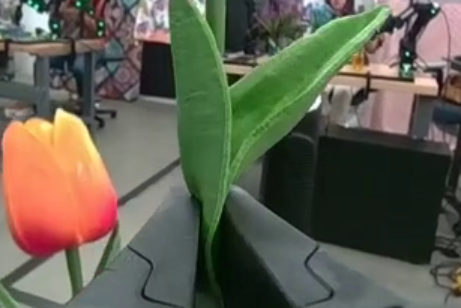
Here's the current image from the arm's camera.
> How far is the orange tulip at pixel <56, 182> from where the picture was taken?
about 5.8 in
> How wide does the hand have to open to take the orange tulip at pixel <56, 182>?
about 1.3 in
